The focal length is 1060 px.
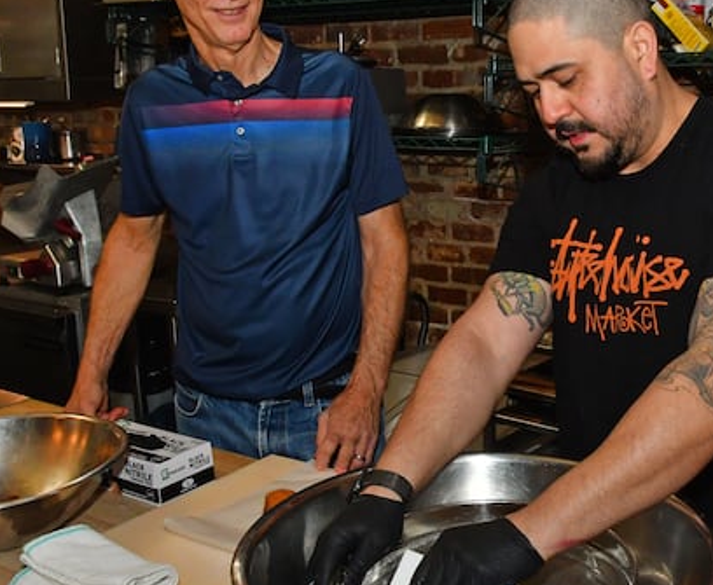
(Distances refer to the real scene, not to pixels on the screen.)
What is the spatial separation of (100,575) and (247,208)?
91 cm

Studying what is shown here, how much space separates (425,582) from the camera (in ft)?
3.45

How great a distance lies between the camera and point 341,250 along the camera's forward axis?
6.94 ft

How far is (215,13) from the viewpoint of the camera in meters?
1.98

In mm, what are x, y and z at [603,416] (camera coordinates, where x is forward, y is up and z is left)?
(1592, -189, -376)

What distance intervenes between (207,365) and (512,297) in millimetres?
751

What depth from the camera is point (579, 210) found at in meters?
1.60

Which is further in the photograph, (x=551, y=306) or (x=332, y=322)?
(x=332, y=322)

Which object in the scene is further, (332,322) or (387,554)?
(332,322)

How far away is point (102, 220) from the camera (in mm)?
3660

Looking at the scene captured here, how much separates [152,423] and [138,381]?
1.13m

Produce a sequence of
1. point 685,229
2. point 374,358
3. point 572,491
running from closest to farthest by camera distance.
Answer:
point 572,491, point 685,229, point 374,358

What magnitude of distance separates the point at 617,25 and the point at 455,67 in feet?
6.43

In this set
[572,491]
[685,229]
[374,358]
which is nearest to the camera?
[572,491]

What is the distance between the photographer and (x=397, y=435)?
1432 mm

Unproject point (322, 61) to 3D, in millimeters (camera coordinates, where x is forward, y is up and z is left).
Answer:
(2119, 462, 68)

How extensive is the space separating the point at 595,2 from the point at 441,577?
0.78m

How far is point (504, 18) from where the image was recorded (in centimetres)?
302

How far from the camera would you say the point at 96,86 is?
13.2 feet

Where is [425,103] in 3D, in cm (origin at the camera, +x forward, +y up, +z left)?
(306, 55, -20)

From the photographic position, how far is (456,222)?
134 inches

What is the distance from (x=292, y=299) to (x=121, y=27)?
6.74 ft

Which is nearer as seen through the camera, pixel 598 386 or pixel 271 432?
pixel 598 386
